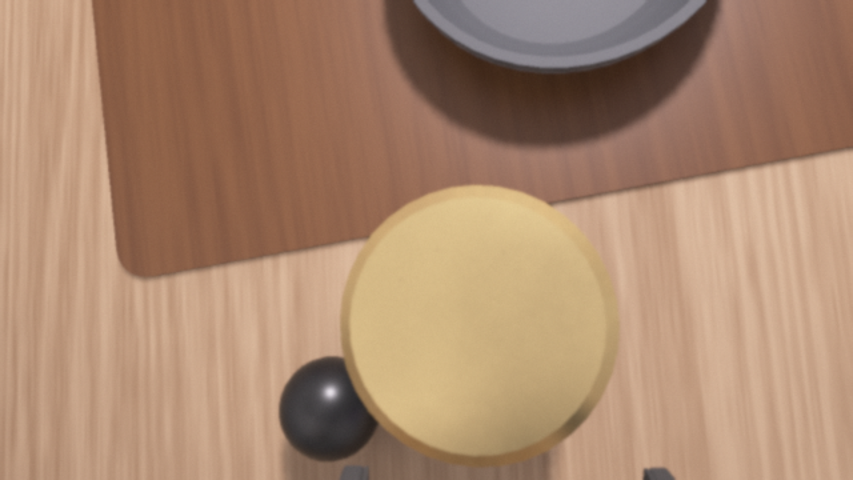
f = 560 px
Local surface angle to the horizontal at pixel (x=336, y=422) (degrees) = 24
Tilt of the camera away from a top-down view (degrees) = 10
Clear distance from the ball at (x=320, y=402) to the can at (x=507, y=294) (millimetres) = 19
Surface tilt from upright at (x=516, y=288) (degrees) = 90
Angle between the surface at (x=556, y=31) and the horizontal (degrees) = 0
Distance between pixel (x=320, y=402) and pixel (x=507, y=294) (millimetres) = 108
